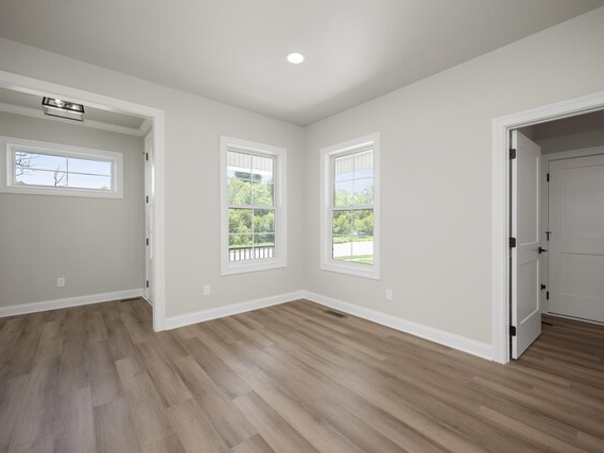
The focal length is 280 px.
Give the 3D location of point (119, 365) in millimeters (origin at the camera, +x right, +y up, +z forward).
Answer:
(-1619, -1238, 2528)

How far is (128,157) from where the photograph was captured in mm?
4814

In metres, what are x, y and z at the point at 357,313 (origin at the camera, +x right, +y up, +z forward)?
(0.76, -1.19, 3.79)

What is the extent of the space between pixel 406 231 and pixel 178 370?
268 centimetres

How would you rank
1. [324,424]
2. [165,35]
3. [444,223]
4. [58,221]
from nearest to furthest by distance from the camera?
[324,424] < [165,35] < [444,223] < [58,221]

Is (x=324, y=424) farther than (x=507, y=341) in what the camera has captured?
No

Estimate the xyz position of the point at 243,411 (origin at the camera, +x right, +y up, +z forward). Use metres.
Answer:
(-0.39, -1.25, 1.90)

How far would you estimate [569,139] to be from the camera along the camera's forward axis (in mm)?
3629

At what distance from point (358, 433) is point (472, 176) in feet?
7.85

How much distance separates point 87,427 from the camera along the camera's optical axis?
5.80ft

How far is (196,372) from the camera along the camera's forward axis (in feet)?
7.85

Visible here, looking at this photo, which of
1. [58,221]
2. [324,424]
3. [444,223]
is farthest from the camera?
[58,221]

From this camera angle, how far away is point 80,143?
4.40 meters

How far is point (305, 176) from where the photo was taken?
4.70 metres

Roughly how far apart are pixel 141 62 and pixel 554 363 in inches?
190

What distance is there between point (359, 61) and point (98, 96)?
266cm

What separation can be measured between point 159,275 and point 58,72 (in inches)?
87.4

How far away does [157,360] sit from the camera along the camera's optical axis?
262 cm

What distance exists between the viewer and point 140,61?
2.81m

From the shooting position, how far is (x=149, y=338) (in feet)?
10.2

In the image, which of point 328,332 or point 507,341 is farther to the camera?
point 328,332

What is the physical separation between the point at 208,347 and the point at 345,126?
3.28 m

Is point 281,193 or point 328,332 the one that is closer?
point 328,332
